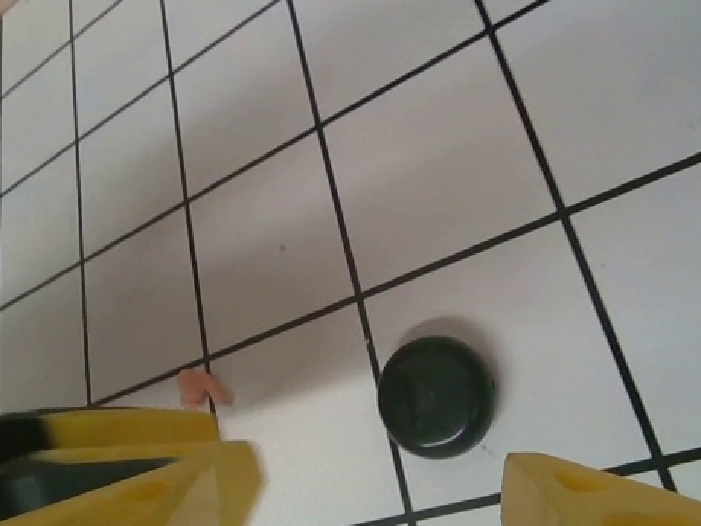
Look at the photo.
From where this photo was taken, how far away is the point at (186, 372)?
32.1 cm
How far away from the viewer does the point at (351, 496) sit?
26.7 cm
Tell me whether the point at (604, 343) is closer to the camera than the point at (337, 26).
yes
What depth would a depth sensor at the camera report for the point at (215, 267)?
34.2 cm
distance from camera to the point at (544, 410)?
23.4 cm
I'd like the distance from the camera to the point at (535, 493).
7.7 cm
